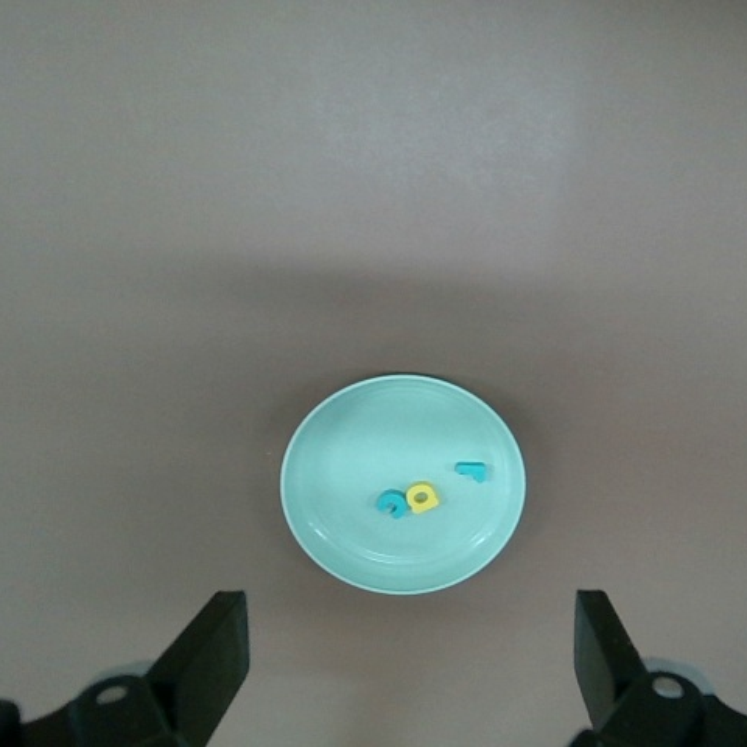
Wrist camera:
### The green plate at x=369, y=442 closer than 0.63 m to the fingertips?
Yes

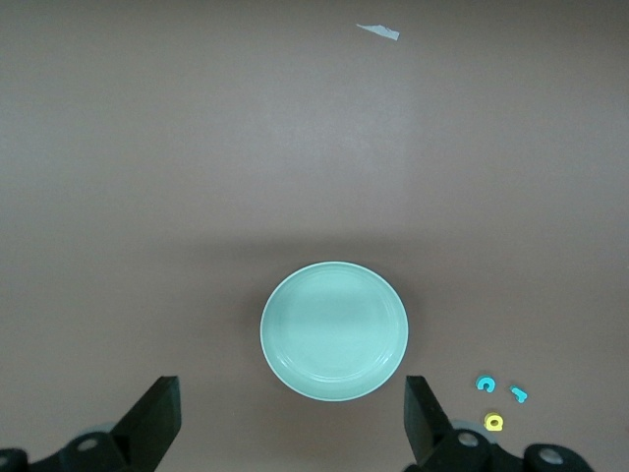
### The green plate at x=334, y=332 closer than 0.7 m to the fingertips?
Yes

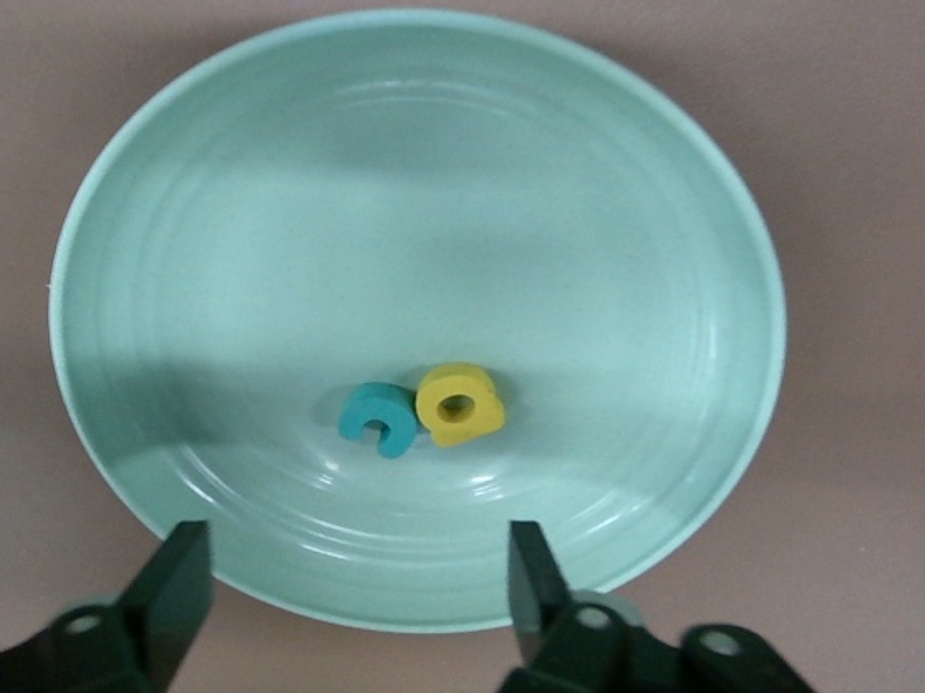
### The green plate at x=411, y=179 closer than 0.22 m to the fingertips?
Yes

